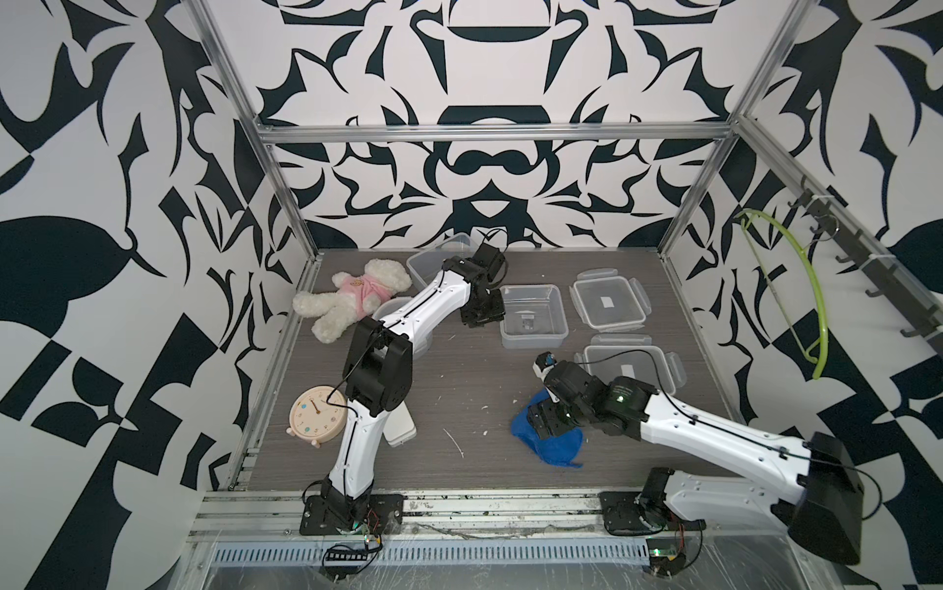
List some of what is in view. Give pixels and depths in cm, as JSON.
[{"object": "green clothes hanger", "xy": [808, 355], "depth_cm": 71.0}, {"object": "white teddy bear pink shirt", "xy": [355, 297], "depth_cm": 99.4}]
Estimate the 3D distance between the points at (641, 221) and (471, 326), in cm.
70.4
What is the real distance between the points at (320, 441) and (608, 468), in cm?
63.5
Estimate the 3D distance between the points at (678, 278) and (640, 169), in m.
0.397
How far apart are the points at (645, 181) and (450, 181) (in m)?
0.566
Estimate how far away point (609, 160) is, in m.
1.036
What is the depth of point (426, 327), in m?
0.597
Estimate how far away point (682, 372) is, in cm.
93.9
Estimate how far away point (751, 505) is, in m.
0.509
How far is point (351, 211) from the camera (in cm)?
114.4
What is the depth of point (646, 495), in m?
0.683
